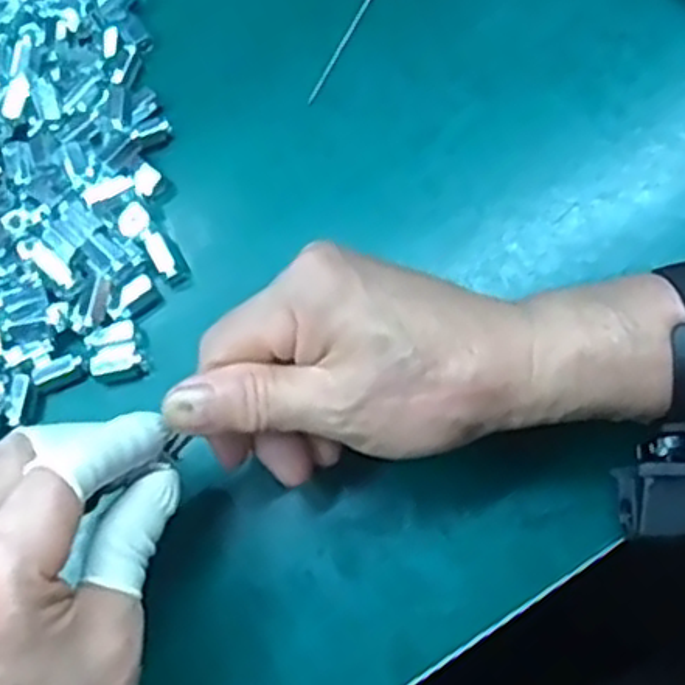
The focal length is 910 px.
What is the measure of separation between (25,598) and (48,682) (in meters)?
0.03

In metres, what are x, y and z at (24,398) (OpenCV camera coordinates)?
(-0.133, 0.022, 0.398)

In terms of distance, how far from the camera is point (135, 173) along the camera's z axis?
41.4 cm

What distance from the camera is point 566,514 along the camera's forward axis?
361mm

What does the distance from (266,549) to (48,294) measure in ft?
0.47

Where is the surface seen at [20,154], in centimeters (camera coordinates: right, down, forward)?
(-14.2, -8.4, 40.8)

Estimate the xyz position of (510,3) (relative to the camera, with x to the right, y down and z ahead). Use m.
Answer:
(0.080, -0.162, 0.416)

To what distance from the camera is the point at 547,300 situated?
0.33 metres

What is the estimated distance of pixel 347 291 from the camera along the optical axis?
308 mm

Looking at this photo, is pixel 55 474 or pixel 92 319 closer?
pixel 55 474

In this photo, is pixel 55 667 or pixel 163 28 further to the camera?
pixel 163 28

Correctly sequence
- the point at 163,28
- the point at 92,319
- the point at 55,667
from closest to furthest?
the point at 55,667
the point at 92,319
the point at 163,28

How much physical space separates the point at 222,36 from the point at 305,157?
7.8 centimetres

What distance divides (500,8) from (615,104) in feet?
0.24

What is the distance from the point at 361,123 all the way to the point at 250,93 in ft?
0.18

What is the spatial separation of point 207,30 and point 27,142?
0.10 m

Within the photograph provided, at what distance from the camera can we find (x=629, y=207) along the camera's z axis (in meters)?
0.39

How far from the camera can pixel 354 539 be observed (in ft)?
1.23

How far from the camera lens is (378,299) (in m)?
0.31

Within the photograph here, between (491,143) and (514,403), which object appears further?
(491,143)

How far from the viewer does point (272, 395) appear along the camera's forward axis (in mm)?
316

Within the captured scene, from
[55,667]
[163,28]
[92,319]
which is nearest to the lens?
[55,667]

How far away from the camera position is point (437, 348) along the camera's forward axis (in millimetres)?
307
